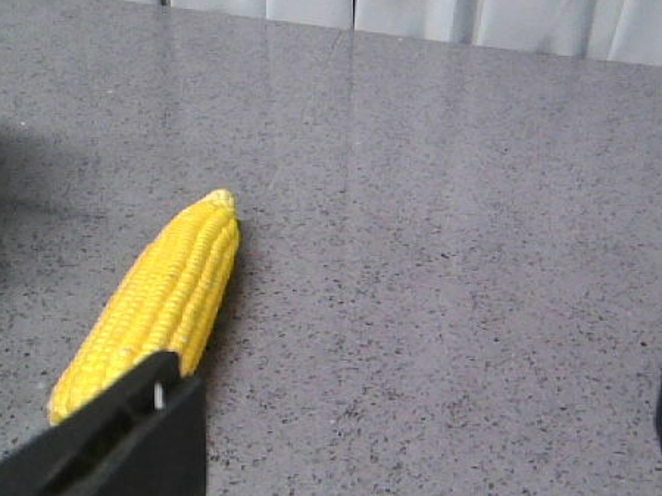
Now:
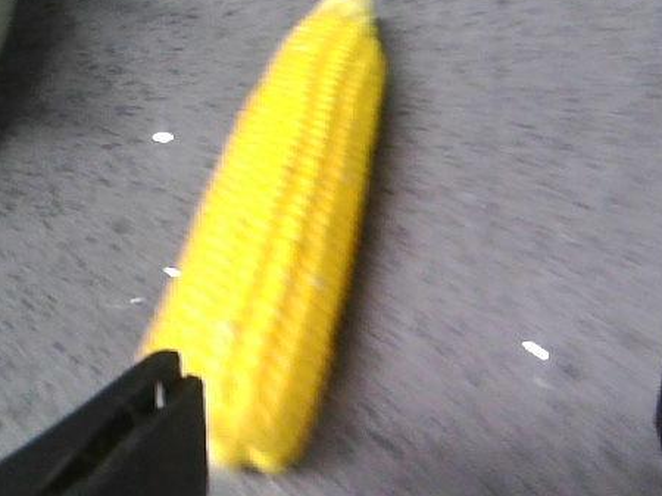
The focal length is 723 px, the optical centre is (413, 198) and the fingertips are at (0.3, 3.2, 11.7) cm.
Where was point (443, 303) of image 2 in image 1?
[270, 380]
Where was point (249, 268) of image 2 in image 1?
[140, 325]
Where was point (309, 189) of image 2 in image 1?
[185, 288]
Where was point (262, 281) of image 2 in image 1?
[148, 333]
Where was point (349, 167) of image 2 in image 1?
[212, 283]
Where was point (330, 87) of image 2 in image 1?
[203, 238]
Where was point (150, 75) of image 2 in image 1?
[65, 251]
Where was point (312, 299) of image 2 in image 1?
[181, 349]
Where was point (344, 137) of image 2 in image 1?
[210, 266]
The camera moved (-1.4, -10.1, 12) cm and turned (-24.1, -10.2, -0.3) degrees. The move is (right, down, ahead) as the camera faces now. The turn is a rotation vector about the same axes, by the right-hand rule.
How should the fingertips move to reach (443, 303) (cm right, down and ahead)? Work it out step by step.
Match in image 1: (270, 380)
Lens distortion: small
Corrected for the turn = (270, 380) rotated by (24.1, 10.2, 0.3) degrees = (403, 69)
Parallax in y = 69 - 303 = -234 px
Pixels from centre = 69 - 198 = -129 px
Depth = (focal length * move down - pixels from centre * move ahead) / parallax = (723 * (-10.1) - (-129) * 12) / (-234) = (-7302.3 - (-1548)) / (-234) = -5754.3 / (-234) = 24.6 cm
Right of the camera = (x - centre x) * depth / focal length = (443 - 413) * 24.6 / 723 = 1.0 cm
Down from the camera = (y - centre y) * depth / focal length = (303 - 198) * 24.6 / 723 = 3.6 cm
From the fingertips = (right, down, depth) - fingertips = (1.0, 3.6, 24.6) - (0.3, 3.2, 11.7) = (0.7, 0.4, 12.9) cm
Would closing now pinch that exact spot? no
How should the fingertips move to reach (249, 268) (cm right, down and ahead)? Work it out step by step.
Match in image 1: (140, 325)
Lens distortion: small
Corrected for the turn = (140, 325) rotated by (24.1, 10.2, 0.3) degrees = (278, 15)
Parallax in y = 15 - 268 = -253 px
Pixels from centre = 15 - 198 = -183 px
Depth = (focal length * move down - pixels from centre * move ahead) / parallax = (723 * (-10.1) - (-183) * 12) / (-253) = (-7302.3 - (-2196)) / (-253) = -5106.3 / (-253) = 20.2 cm
Right of the camera = (x - centre x) * depth / focal length = (249 - 413) * 20.2 / 723 = -4.6 cm
Down from the camera = (y - centre y) * depth / focal length = (268 - 198) * 20.2 / 723 = 2.0 cm
From the fingertips = (right, down, depth) - fingertips = (-4.6, 2.0, 20.2) - (0.3, 3.2, 11.7) = (-4.9, -1.2, 8.5) cm
Would closing now pinch that exact spot? no
